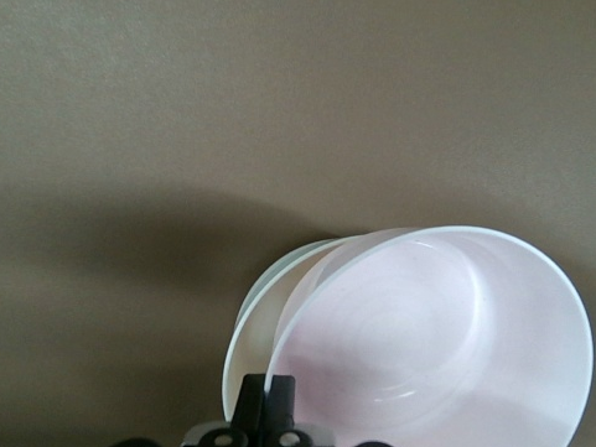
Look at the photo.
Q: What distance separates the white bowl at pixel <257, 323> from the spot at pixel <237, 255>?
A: 3.3 centimetres
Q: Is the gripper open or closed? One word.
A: Closed
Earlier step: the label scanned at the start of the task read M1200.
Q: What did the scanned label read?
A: It read M1200.
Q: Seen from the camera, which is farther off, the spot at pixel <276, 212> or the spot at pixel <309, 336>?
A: the spot at pixel <276, 212>
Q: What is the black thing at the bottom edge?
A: It is part of the robot's gripper.
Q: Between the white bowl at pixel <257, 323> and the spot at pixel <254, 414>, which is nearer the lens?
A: the spot at pixel <254, 414>
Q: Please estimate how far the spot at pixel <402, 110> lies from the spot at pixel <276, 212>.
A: 8.0 centimetres
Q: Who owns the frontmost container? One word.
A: Unknown
